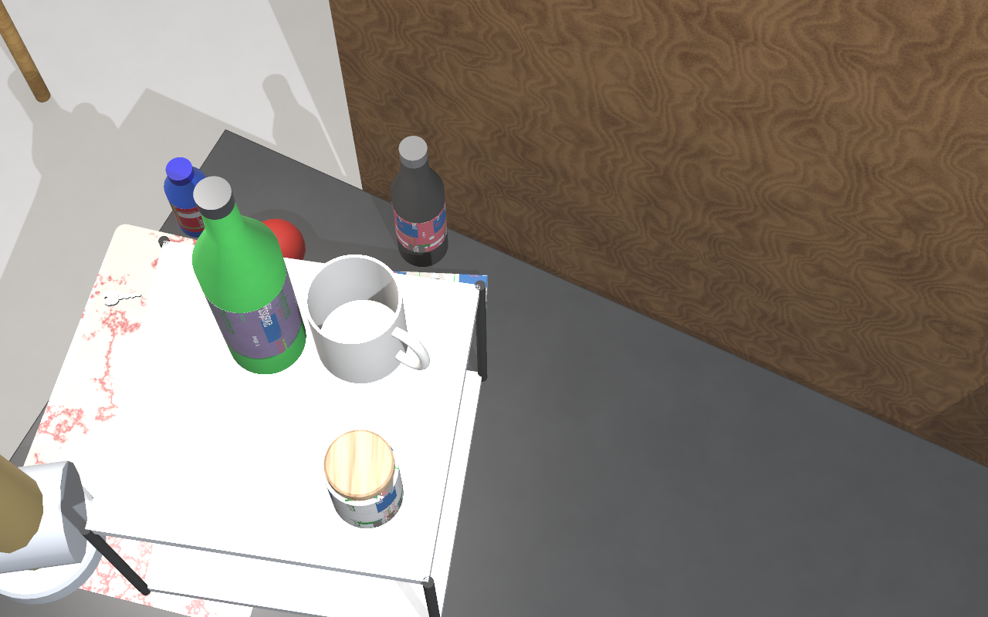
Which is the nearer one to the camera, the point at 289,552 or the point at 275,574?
the point at 289,552

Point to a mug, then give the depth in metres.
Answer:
[360,313], 1.437 metres

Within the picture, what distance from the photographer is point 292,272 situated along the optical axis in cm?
145.9

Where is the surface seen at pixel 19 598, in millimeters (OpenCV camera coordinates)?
(-503, 308, 1558)

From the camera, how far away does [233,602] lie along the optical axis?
1575 mm

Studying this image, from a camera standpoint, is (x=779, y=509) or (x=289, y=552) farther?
(x=779, y=509)

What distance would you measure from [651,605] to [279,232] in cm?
59.3

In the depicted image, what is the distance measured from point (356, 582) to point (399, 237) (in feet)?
1.309

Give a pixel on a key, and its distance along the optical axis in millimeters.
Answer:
[116,297], 1725 millimeters

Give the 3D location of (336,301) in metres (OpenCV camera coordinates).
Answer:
(-0.153, -0.006, 1.427)

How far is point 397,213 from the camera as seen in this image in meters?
1.642

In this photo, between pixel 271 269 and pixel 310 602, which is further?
pixel 310 602

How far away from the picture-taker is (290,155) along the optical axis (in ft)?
8.769

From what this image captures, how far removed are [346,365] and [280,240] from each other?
361mm

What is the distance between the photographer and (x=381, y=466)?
4.175ft

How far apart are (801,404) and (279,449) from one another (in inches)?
24.61

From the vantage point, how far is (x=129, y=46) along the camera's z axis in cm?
276.7

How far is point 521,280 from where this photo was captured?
68.45 inches

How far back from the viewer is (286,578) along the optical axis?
62.22 inches
